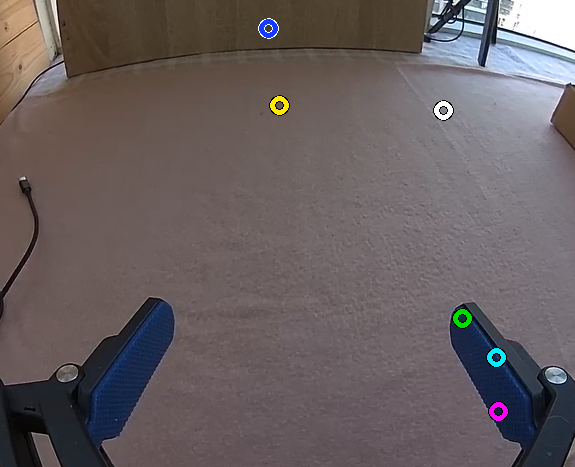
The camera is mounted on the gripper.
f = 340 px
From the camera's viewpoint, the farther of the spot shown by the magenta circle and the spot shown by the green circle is the spot shown by the green circle.
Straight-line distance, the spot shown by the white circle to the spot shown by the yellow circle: 7.2 inches.
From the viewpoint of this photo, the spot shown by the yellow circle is 12.7 inches away.
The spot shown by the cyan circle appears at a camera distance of 2.9 inches.
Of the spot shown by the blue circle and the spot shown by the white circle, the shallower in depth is the spot shown by the white circle.
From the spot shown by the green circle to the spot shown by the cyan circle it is 0.9 inches.
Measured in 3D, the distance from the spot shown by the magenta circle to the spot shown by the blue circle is 18.5 inches.
